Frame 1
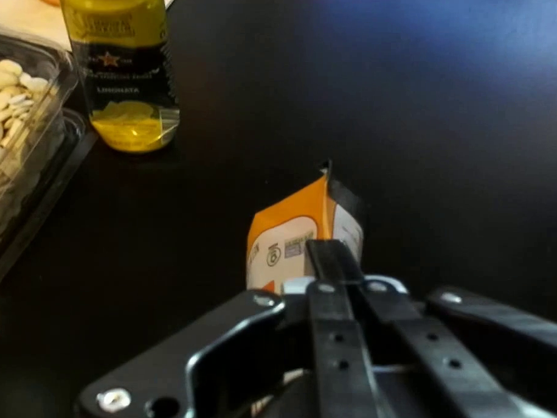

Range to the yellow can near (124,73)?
11.2 inches
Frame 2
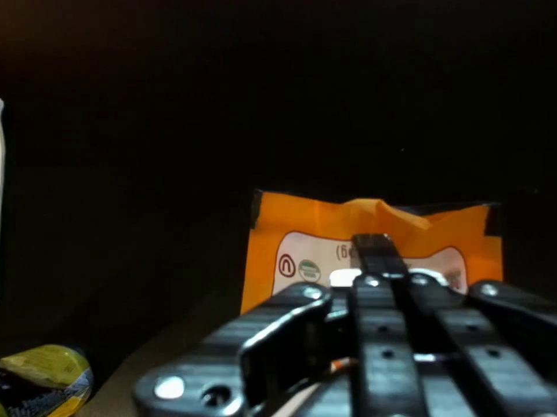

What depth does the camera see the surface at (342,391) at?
3.3 inches
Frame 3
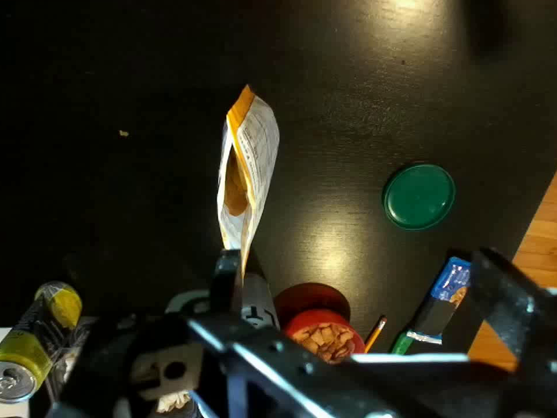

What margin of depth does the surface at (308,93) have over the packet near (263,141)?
4.5 inches
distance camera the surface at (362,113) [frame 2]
13.7 inches
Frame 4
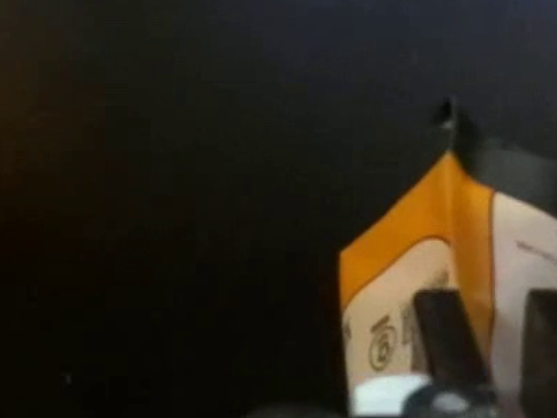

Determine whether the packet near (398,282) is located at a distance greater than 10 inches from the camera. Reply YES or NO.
NO
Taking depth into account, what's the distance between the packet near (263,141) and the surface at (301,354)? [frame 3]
10.8 inches
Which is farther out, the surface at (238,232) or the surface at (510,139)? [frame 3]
the surface at (510,139)
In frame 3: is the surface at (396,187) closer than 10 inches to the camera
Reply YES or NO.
NO
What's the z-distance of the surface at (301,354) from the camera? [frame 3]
3.5 inches
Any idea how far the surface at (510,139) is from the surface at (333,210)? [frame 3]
8.8 inches
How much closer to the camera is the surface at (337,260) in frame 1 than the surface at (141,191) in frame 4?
7.5 inches
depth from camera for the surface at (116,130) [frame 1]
13.1 inches
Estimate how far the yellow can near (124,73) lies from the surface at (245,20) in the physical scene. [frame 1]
8.6 inches
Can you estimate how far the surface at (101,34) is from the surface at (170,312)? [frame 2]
9.8 inches
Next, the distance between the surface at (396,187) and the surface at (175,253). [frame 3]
11.3 inches
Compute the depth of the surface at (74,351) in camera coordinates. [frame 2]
13.1 inches
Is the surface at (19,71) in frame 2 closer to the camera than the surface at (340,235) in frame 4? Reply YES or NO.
NO
